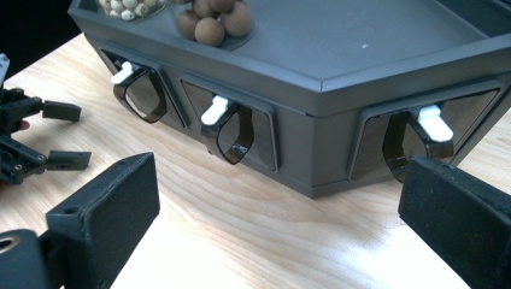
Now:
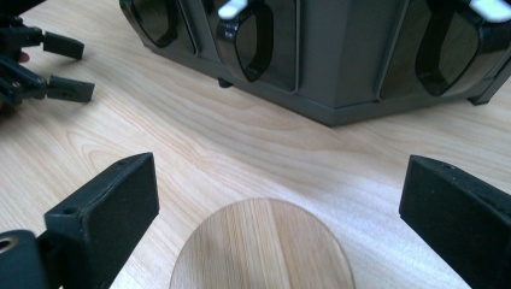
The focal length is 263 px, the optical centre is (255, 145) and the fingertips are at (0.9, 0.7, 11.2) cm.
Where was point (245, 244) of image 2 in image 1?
out of view
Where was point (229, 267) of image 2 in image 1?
out of view
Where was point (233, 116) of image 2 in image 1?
[221, 185]
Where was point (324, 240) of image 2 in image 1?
out of view
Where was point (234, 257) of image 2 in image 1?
out of view
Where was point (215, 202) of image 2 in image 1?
[205, 277]
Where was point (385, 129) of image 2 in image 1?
[360, 199]
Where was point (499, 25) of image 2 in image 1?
[442, 143]
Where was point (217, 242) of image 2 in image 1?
out of view
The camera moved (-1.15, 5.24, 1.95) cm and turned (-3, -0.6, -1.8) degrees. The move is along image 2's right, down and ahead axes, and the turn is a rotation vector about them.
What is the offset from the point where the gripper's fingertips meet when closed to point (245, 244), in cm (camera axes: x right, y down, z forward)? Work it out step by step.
Same point in image 1: out of view, so can't triangulate
Depth ≈ 9.9 cm
Right of the camera = (x - centre x) * depth / focal length = (245 - 255) * 9.9 / 263 = -0.4 cm
Down from the camera = (y - centre y) * depth / focal length = (244 - 145) * 9.9 / 263 = 3.7 cm
Offset = (right, down, depth) - fingertips = (-0.4, 3.7, 9.9) - (0.9, 0.7, 11.2) = (-1.3, 3.0, -1.3) cm
If I closed now, would that point be between the fingertips? no
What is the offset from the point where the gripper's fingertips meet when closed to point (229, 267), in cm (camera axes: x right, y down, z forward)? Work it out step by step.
Same point in image 1: out of view, so can't triangulate
Depth ≈ 9.5 cm
Right of the camera = (x - centre x) * depth / focal length = (229 - 255) * 9.5 / 263 = -0.9 cm
Down from the camera = (y - centre y) * depth / focal length = (267 - 145) * 9.5 / 263 = 4.4 cm
Offset = (right, down, depth) - fingertips = (-0.9, 4.4, 9.5) - (0.9, 0.7, 11.2) = (-1.8, 3.7, -1.7) cm
If I closed now, would that point be between the fingertips? no
